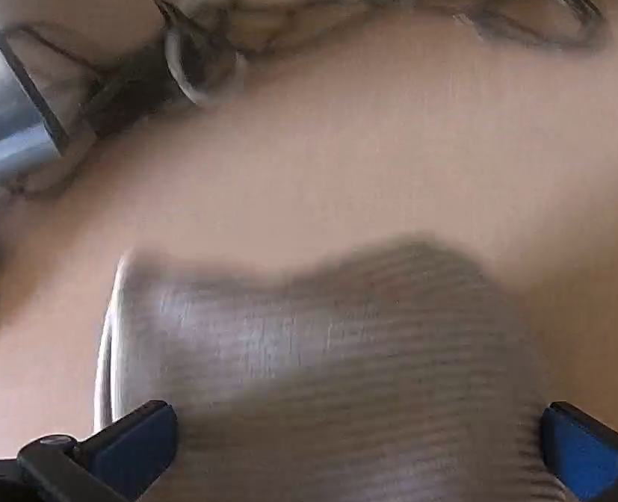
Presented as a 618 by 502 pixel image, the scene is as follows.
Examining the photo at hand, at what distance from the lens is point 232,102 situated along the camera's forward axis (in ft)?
1.426

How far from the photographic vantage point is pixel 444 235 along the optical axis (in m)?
0.272

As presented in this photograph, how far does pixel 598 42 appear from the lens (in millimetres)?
311

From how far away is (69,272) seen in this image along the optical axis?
39.1 cm

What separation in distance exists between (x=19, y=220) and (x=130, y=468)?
0.445m

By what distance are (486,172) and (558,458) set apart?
198 mm

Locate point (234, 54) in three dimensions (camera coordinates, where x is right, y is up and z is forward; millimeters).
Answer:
(-64, 162, 448)

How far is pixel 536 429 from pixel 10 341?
0.374m

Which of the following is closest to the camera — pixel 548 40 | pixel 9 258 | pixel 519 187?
pixel 519 187

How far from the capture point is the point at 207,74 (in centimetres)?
42.6

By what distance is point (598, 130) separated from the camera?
0.271m

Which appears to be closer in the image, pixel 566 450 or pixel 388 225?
pixel 566 450

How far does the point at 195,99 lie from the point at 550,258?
293 mm

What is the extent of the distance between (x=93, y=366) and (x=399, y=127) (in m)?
0.235

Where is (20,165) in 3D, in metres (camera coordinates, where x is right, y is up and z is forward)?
(-0.179, 0.054, 0.315)

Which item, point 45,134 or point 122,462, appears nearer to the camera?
point 122,462

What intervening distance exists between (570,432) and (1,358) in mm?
385

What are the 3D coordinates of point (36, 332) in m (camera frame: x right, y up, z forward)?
(-0.194, -0.056, 0.366)

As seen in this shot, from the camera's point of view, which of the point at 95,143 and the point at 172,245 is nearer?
the point at 172,245

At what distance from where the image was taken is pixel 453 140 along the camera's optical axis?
31.1 cm

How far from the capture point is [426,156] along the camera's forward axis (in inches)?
12.24

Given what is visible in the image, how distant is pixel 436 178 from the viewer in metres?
0.298

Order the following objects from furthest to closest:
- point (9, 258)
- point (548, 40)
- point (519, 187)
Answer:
point (9, 258) → point (548, 40) → point (519, 187)
